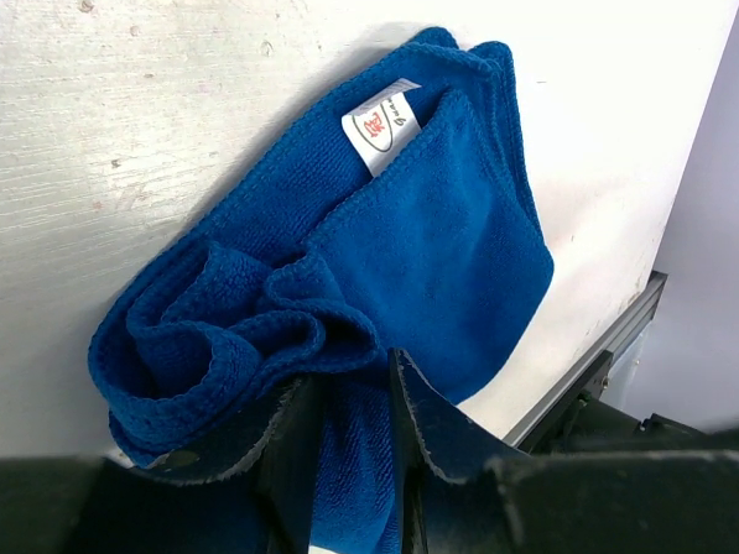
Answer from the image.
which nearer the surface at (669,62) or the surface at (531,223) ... The surface at (531,223)
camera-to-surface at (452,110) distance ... 16.1 cm
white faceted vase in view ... No
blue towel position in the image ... (438,246)
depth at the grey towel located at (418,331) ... Not in view
